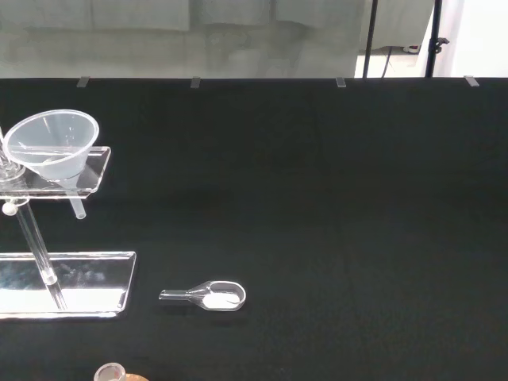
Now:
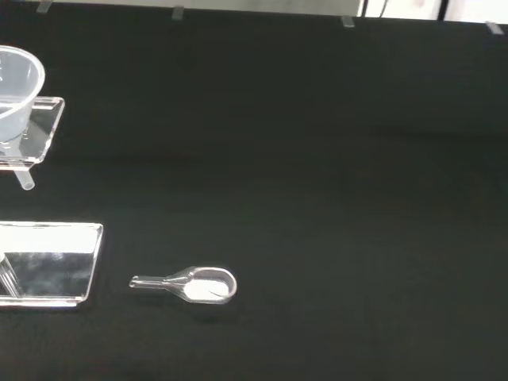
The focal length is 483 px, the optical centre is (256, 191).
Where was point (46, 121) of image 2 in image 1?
[97, 164]
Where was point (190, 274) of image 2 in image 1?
[208, 287]
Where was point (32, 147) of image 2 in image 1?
[87, 182]
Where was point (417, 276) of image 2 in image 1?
[400, 286]
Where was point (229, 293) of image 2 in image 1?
[240, 301]
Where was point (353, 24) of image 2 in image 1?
[345, 84]
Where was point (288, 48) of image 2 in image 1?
[289, 107]
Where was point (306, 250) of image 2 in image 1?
[305, 268]
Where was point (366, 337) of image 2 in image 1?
[355, 335]
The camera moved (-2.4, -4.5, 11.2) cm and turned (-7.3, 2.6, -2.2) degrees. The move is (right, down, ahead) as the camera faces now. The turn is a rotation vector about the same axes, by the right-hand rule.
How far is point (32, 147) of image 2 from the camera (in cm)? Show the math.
Same point in image 1: (87, 182)
Lens distortion: small
Without the rotation = (87, 182) rotated by (7.3, -2.6, 2.2) degrees = (62, 112)
Disparity in y = 112 − 147 = -35 px
Pixels from centre = 112 − 191 = -79 px
Depth = (focal length × move down − pixels from centre × move ahead) / disparity = (483 × (-4.5) − (-79) × 11.2) / (-35) = (-2173.5 − (-884.8)) / (-35) = -1288.7 / (-35) = 36.8 cm
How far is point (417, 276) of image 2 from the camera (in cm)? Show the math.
Same point in image 1: (400, 286)
Lens distortion: small
Without the rotation = (400, 286) rotated by (7.3, -2.6, 2.2) degrees = (372, 227)
Disparity in y = 227 − 276 = -49 px
Pixels from centre = 227 − 191 = 36 px
Depth = (focal length × move down − pixels from centre × move ahead) / disparity = (483 × (-4.5) − 36 × 11.2) / (-49) = (-2173.5 − 403.2) / (-49) = -2576.7 / (-49) = 52.6 cm
